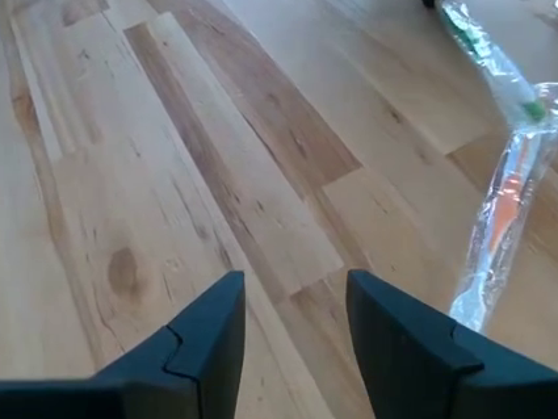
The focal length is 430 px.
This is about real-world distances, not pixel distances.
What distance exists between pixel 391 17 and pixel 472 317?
9.21 inches

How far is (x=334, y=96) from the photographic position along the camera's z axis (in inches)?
11.45

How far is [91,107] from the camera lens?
0.310 metres

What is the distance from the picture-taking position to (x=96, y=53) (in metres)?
0.344

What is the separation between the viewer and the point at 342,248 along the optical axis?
23.0 centimetres

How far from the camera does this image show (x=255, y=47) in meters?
0.327

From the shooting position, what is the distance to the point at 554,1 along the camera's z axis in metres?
0.320

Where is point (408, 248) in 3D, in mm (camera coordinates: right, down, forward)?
(68, 21, 227)

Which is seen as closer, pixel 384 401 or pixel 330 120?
pixel 384 401

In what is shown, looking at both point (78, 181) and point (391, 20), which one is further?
point (391, 20)

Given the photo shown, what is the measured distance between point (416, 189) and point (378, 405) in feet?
0.584

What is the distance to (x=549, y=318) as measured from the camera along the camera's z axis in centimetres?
20.1

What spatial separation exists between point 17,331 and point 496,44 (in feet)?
1.163

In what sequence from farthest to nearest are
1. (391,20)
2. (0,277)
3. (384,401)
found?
(391,20) > (0,277) > (384,401)

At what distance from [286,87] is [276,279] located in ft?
0.473

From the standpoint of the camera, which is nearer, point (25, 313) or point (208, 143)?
point (25, 313)

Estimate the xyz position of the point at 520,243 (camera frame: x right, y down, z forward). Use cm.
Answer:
(12.4, 1.8, 22.2)

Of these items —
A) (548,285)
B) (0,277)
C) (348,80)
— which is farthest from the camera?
(348,80)

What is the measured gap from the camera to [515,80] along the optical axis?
28.2cm

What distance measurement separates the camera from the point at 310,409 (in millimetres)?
190

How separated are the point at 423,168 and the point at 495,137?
1.96 inches

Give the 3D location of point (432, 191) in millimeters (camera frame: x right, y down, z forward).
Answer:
(86, -10, 244)

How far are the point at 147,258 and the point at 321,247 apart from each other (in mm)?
98
